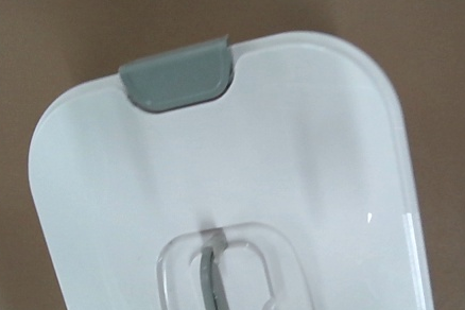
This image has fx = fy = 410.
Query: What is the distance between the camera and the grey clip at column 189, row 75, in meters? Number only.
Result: 0.223
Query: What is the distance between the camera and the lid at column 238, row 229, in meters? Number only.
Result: 0.248
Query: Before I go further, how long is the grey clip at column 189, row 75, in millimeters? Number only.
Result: 62
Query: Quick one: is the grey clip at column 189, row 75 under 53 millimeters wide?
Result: yes
